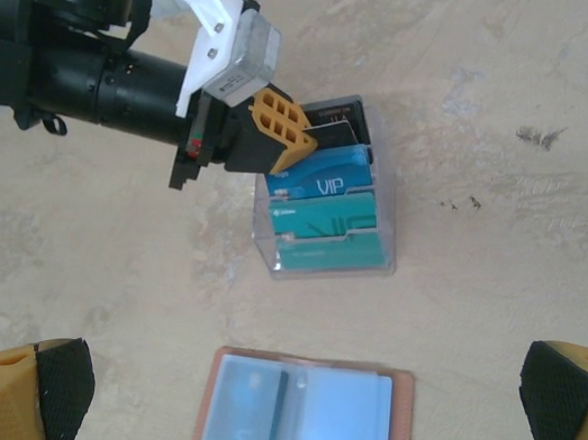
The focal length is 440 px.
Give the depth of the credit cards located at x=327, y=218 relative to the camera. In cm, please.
roughly 33.6 centimeters
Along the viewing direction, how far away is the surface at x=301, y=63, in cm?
roughly 49.7 centimeters
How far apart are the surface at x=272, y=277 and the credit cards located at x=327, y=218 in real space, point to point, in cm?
roughly 8.3 centimeters
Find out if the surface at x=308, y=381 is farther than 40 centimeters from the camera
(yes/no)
no
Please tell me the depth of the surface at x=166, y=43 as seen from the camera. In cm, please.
roughly 63.3 centimeters
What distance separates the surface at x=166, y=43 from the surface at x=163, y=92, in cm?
roughly 40.5 centimeters
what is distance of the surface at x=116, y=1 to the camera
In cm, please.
roughly 26.4 centimeters
